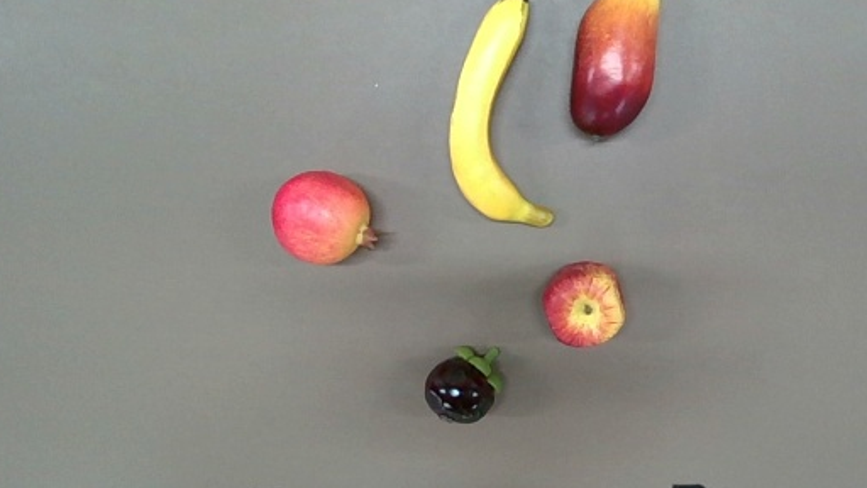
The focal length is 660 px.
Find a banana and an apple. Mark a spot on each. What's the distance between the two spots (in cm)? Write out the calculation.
Banana: at (486, 187), depth ≈ 54.0 cm
Apple: at (579, 299), depth ≈ 52.8 cm
Gap across the image ≈ 11.8 cm
Depth gap = 54.0 − 52.8 = 1.2 cm
Straight-line distance = √(gap across the image² + depth gap²) = √(11.8² + 1.2²) = 11.9 cm
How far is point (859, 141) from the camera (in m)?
0.551
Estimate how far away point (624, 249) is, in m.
0.579
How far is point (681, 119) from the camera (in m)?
0.553
